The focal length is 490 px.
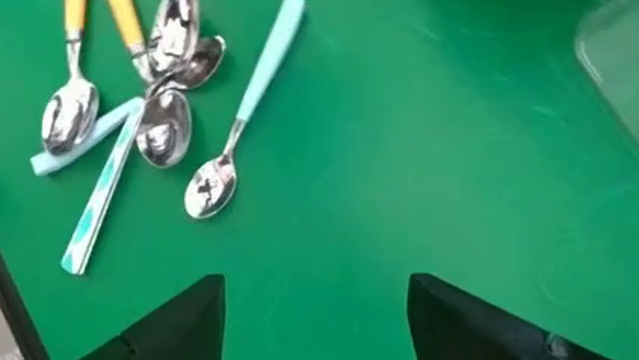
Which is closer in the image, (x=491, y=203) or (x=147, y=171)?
(x=491, y=203)

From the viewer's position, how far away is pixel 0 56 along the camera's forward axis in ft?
1.150

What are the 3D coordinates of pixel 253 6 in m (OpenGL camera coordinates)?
(-0.046, 0.117, -0.338)

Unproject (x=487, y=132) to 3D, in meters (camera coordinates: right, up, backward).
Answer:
(0.099, 0.028, -0.306)

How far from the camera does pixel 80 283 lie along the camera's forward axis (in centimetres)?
31.2

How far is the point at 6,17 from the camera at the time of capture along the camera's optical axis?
0.356 meters

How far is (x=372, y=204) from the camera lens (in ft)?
0.999

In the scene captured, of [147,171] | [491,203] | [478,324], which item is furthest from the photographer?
[147,171]

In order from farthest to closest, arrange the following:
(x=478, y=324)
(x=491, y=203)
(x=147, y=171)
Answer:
(x=147, y=171) → (x=491, y=203) → (x=478, y=324)

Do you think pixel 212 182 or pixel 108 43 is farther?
pixel 108 43

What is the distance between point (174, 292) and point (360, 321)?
11.9 cm

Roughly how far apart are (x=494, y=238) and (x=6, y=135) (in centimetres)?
33.9

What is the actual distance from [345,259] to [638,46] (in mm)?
208

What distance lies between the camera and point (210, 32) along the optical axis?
33.7cm

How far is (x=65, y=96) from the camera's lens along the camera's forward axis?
325mm

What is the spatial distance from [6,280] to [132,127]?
14.5 cm

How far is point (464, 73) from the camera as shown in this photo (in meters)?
0.314

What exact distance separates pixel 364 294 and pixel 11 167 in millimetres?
263

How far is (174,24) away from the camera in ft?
1.053

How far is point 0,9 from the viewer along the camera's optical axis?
1.176ft

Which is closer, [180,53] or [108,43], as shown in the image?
[180,53]

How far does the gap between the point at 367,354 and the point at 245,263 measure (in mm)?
92

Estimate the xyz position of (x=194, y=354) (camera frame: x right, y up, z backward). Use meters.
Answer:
(-0.020, -0.028, -0.075)
